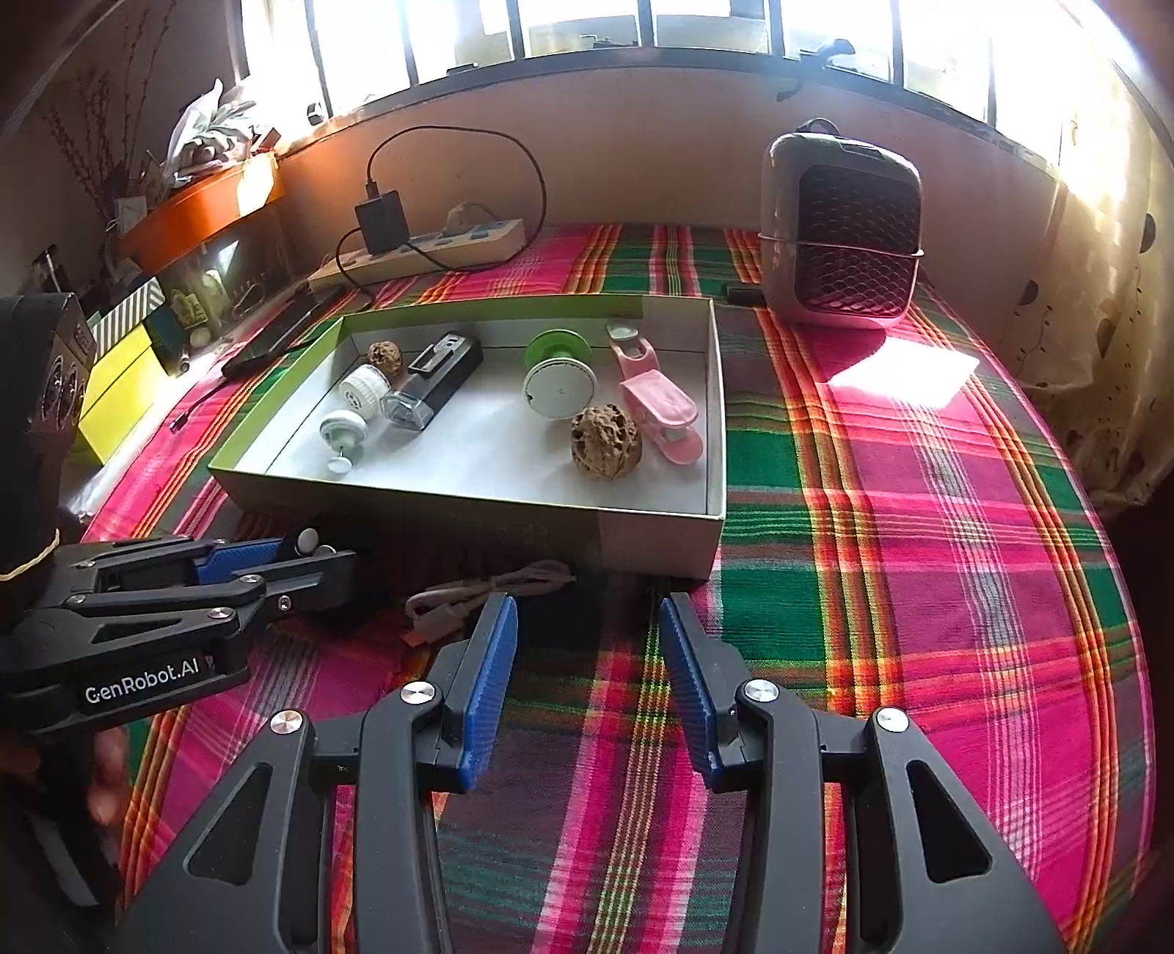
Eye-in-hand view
Prompt: to bring the power strip to the small heater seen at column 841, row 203, closer to camera or farther from camera?
Response: closer

Prompt: Is the walnut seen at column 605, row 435 narrow enough for fingers limited to a 2.7 inches opening? Reply YES or NO.
Response: YES.

Prompt: Which way, left or right, should the power strip be dragged across the image to reach the small heater?
Response: right

Prompt: Looking at the walnut, would the power strip have to come closer to the camera or go farther from it to end up there?
Response: closer

Prompt: Given that the small heater won't move, must the walnut go left or right to reach it?
Response: right

Prompt: In the photo, is the plaid cloth seen at column 910, row 555 further right or further left than the power strip?
Response: right

